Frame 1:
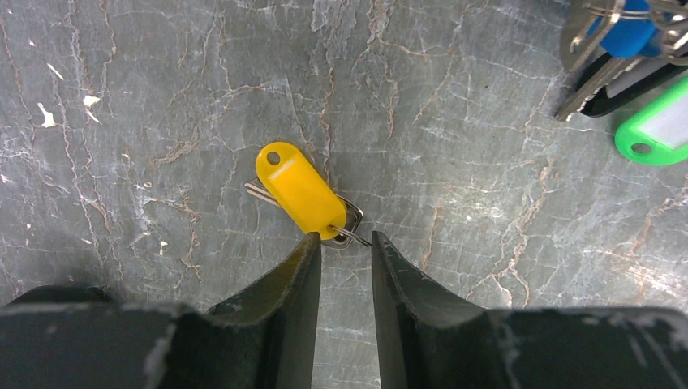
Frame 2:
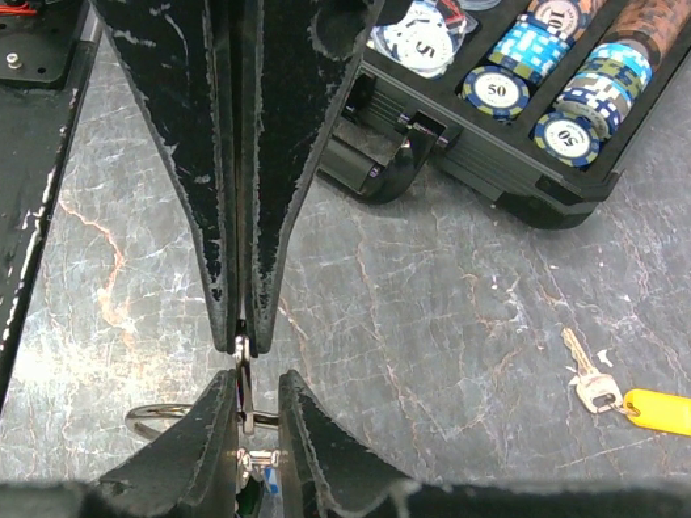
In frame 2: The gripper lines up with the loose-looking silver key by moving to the right.
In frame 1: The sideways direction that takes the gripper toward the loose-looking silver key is right.
